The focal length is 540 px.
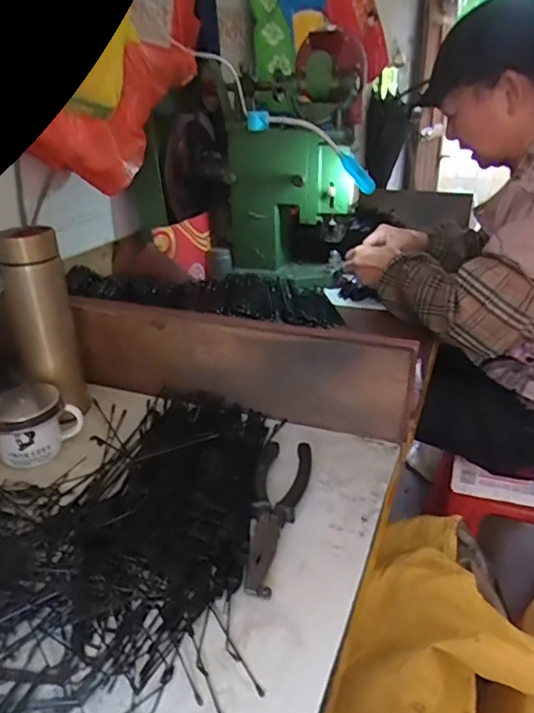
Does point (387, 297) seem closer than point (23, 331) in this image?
No

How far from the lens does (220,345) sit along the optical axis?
2.063 ft

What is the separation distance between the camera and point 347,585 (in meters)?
0.424

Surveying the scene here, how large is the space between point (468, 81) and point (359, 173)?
0.671 ft

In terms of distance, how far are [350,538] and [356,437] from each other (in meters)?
0.150

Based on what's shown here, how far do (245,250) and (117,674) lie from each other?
0.850 metres

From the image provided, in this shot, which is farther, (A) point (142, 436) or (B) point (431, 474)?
(B) point (431, 474)

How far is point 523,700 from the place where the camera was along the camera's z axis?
755mm

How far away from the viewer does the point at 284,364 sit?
1.963 feet

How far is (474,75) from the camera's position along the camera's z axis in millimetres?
796

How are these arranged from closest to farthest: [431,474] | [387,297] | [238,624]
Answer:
1. [238,624]
2. [387,297]
3. [431,474]

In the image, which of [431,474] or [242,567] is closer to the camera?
[242,567]

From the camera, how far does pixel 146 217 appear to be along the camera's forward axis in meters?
0.991

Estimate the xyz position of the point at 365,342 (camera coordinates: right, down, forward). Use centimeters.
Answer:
(10.1, -1.5, 55.7)

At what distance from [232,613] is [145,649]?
0.065 meters

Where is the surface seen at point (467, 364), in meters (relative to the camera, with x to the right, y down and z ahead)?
(0.334, 0.014, 0.901)

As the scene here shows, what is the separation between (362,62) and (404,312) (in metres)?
0.452

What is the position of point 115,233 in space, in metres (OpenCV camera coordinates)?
(-0.279, -0.226, 0.995)

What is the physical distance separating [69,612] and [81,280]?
59.8 cm

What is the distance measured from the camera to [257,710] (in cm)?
33.8

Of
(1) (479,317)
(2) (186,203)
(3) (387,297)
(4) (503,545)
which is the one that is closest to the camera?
(1) (479,317)

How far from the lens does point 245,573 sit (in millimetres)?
424

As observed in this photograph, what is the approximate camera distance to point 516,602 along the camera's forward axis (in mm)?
1510
